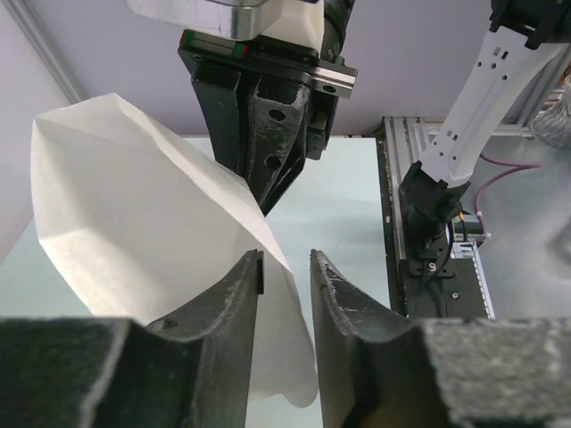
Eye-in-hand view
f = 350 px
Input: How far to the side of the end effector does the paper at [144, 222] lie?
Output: Left 0.072 m.
